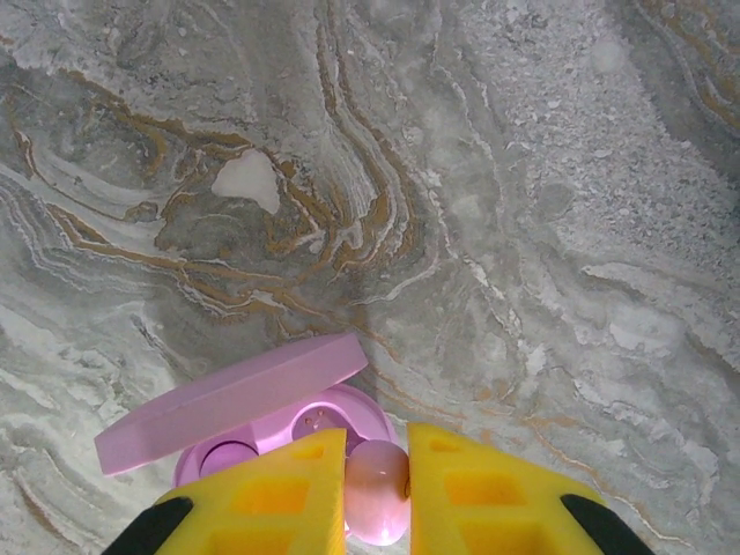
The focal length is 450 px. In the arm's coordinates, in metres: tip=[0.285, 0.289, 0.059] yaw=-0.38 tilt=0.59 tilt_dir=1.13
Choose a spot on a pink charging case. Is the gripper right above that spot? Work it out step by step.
Pink charging case: pixel (266, 401)
Where the gripper would land: (376, 449)
Error right in the image ≈ -0.021 m
Error up in the image ≈ 0.011 m
Image right, in the arm's axes = (cos(yaw), sin(yaw)) = (cos(-0.38), sin(-0.38)) = (0.929, -0.371)
Image up, in the arm's axes = (-sin(yaw), cos(yaw)) = (0.371, 0.929)
Move = error right × image right + error up × image up = -0.021 × (0.929, -0.371) + 0.011 × (0.371, 0.929) = (-0.015, 0.018) m
Goal = tip + move = (0.285, 0.289) + (-0.015, 0.018) = (0.270, 0.307) m
Distance to move = √((-0.015)² + 0.018²) = 0.023 m
Lined up (within 0.02 m)? 0.023 ≥ 0.02, so no
